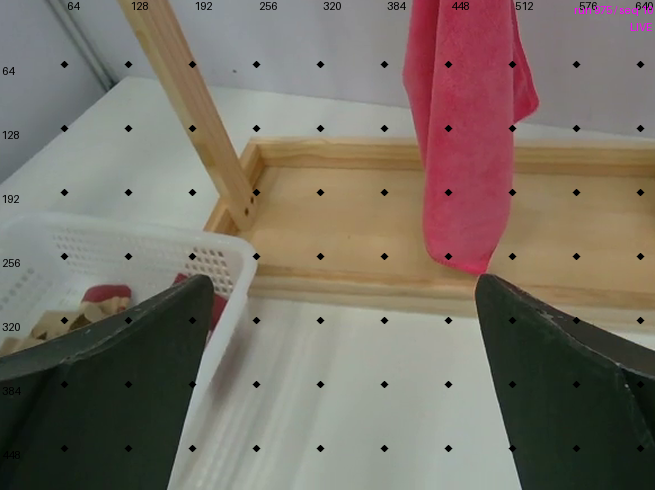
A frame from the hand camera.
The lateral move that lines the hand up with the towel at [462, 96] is 8.1 centimetres to the right.
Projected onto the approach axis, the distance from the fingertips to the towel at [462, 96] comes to 18.9 centimetres.
